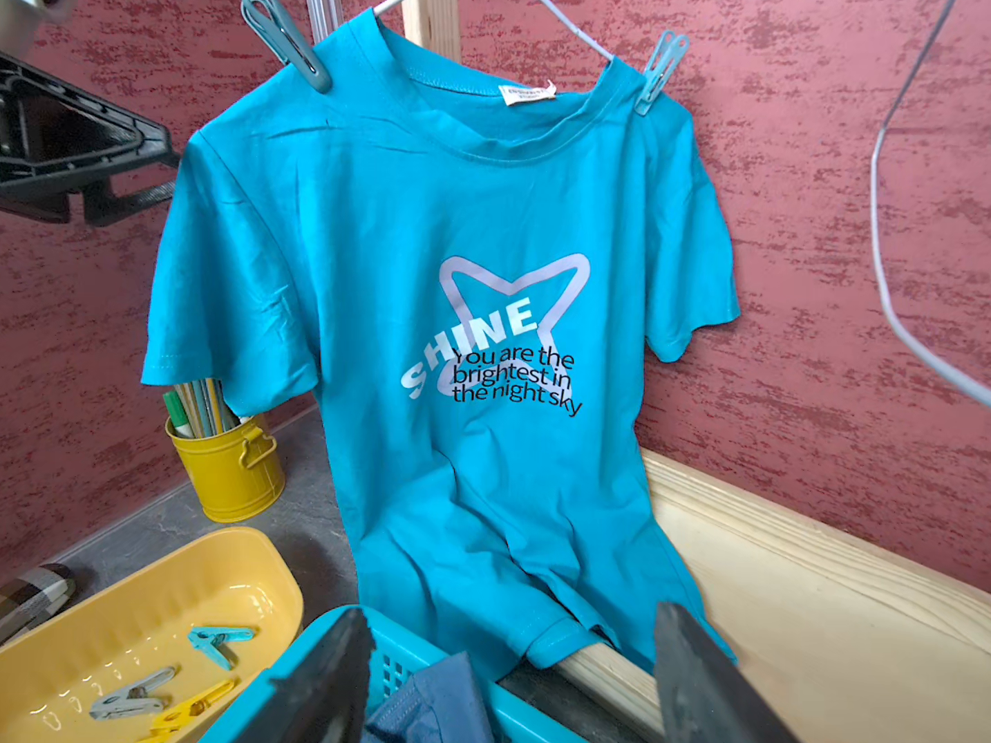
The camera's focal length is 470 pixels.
Relative to the clothespin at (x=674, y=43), is a leftward gripper move in the camera view a move toward or away from it?
away from

Sideways bump of the clothespin with the gripper: trailing edge is right or left, camera view?
left

